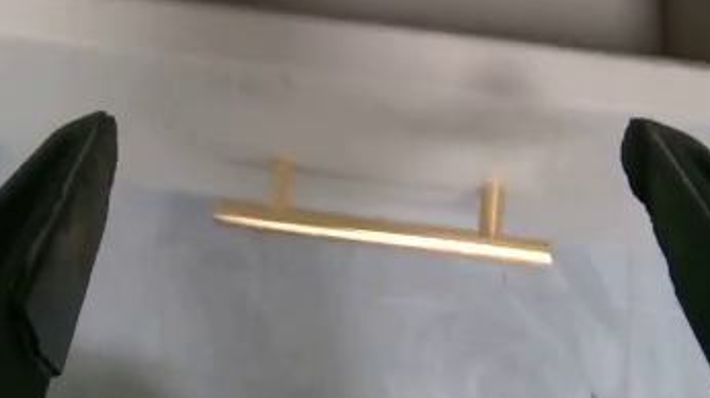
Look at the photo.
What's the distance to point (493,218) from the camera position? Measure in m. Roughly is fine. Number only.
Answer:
0.34
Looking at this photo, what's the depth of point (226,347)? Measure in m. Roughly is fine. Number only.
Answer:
0.73
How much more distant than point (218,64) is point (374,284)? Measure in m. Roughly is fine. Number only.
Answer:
0.51
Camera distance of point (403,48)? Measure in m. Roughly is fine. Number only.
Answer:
0.23
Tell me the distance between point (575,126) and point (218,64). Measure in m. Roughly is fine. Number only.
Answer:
0.13
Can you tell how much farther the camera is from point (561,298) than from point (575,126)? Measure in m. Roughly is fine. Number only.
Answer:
0.51
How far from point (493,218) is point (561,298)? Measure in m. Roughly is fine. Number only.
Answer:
0.45
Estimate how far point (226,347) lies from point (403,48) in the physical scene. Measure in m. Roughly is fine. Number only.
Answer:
0.56
